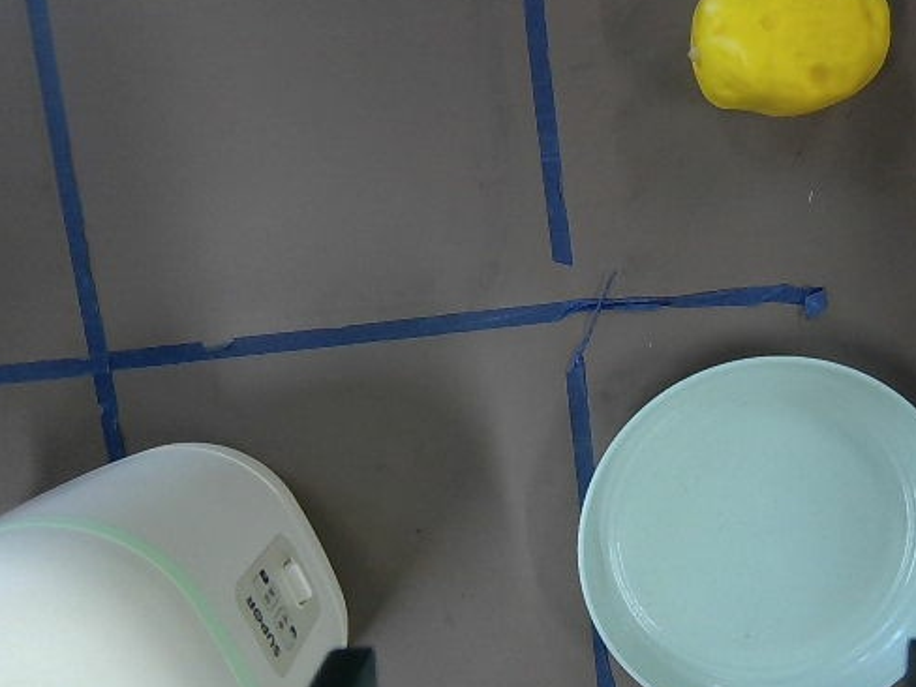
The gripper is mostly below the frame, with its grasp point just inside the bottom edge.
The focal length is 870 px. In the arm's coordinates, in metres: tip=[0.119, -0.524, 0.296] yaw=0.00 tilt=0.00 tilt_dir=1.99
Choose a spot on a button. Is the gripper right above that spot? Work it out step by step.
Button: at (297, 582)
Going straight down, the gripper lands at: (597, 407)
Error right in the picture ≈ -0.137 m
Error up in the picture ≈ -0.066 m
Picture right, in the arm's axes = (cos(yaw), sin(yaw)) = (cos(0.00), sin(0.00)) = (1.000, 0.000)
Picture up, in the arm's axes = (-sin(yaw), cos(yaw)) = (0.000, 1.000)
Move = error right · picture right + error up · picture up = -0.137 · (1.000, 0.000) + (-0.066) · (0.000, 1.000) = (-0.137, -0.066) m
Goal = tip + move = (0.119, -0.524) + (-0.137, -0.066) = (-0.018, -0.590) m
Distance to move = √((-0.137)² + (-0.066)²) = 0.152 m
Lined up (within 0.02 m)? 0.152 ≥ 0.02, so no
